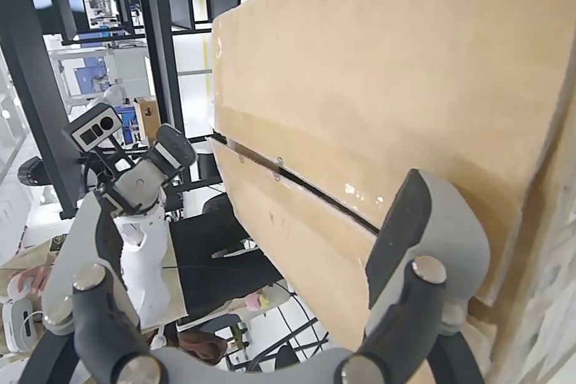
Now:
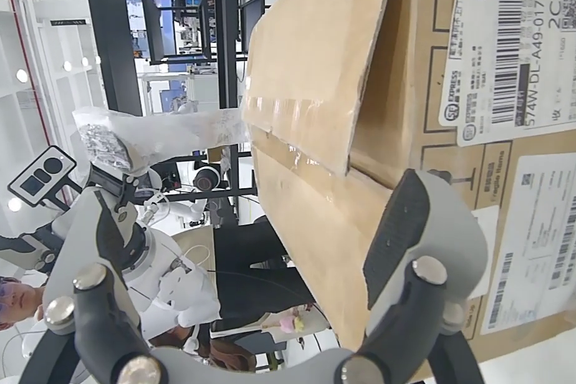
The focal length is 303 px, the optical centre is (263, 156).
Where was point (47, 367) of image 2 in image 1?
on the gripper
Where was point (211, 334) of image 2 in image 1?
[178, 328]
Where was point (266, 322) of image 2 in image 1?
[232, 306]
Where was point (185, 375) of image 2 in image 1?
on the gripper
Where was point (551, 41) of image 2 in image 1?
out of view
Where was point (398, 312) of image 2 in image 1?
on the gripper
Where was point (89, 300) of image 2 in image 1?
on the gripper
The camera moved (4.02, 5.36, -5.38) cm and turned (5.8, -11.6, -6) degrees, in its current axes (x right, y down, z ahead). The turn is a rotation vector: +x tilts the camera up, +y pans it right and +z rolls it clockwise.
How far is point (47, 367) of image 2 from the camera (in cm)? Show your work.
Same point in image 1: it moves with the camera, so can't triangulate
Estimated depth ≈ 6.8 cm
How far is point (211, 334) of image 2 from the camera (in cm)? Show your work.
Same point in image 1: (178, 328)
Lens distortion: small
Corrected for the turn = (178, 328) rotated by (-5.8, 11.6, 6) degrees = (219, 356)
Disparity in y = 356 − 334 = 22 px
Pixels from centre = 356 − 156 = 200 px
Depth = (focal length × move down − pixels from centre × move ahead) ÷ disparity = (303 × 5.36 − 200 × (-5.38)) ÷ 22 = (1624.08 − (-1076)) ÷ 22 = 2700.08 ÷ 22 = 122.7 cm
